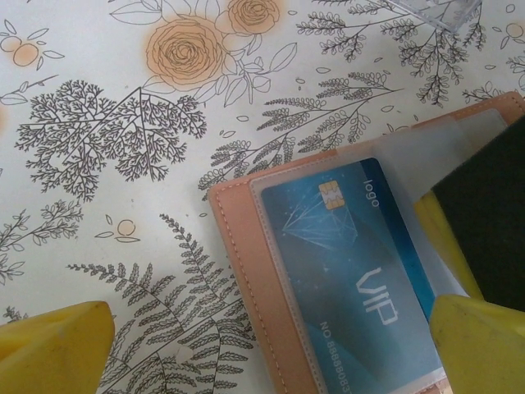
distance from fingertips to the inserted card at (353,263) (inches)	2
